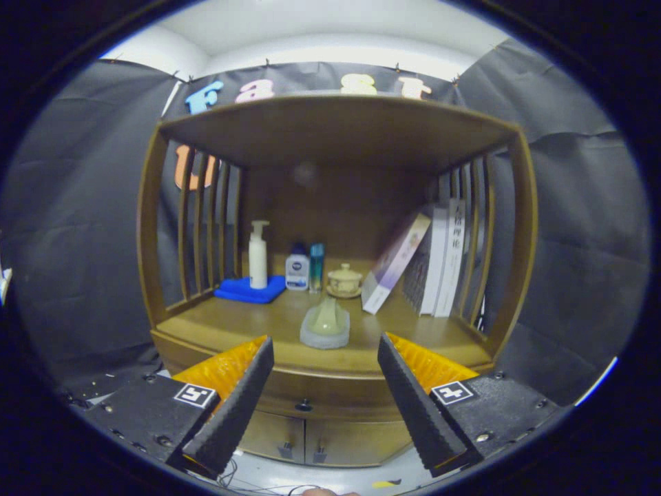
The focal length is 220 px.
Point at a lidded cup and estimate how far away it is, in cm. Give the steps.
Position in the image: (345, 280)
Opposite edges: (328, 278), (361, 283)
Span in pixels = √((361 − 328)² + (283 − 278)²) = 33 px
Actual span ≈ 7.9 cm
Depth = focal length × actual span ÷ span in pixels = 220 × 7.9 ÷ 33 = 52.7 cm
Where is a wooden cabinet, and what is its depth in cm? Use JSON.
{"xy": [330, 207], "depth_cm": 55.6}
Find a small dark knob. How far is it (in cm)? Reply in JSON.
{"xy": [303, 404], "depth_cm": 23.7}
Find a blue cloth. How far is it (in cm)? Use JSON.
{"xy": [248, 289], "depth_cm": 46.3}
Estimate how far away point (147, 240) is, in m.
0.275
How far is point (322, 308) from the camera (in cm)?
32.5
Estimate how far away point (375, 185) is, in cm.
53.0
